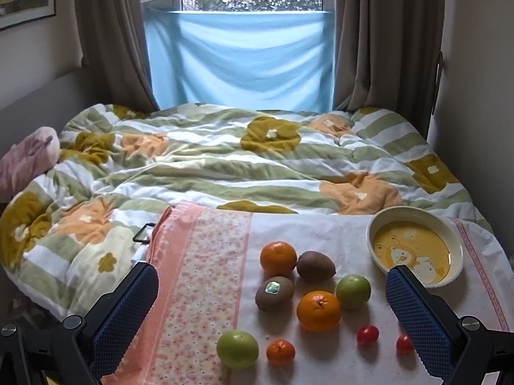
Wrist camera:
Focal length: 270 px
Which side of the green apple at (236,346) would I tap, left or right as seen in the image, to move it closer to the kiwi at (314,265)? left
If a sheet slid horizontally across the camera's lens and covered the kiwi at (314,265) before the green apple at (236,346), which side did it come in from, left or right? right
Treated as a south-up map, would the kiwi at (314,265) lie to the north of the green apple at (236,346)? no
